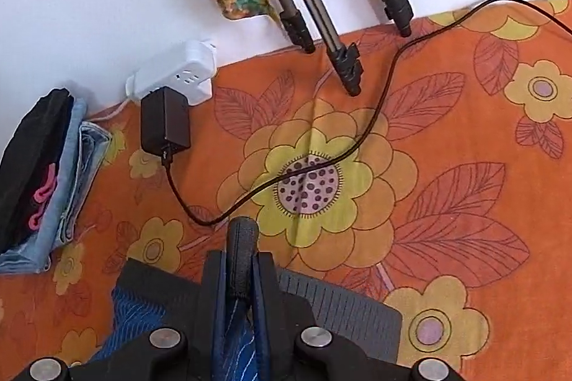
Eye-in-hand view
Give your best guess for how wide the charger located at column 166, row 134 is. Round it. -> 2 inches
Could you check which is nearer to the camera, the blue fabric located at column 87, row 142 or the orange flowered cover located at column 531, row 198? -> The orange flowered cover
Please estimate the real-world length of the charger located at column 166, row 134, taking its longest visible dimension. Round it. -> 3 inches
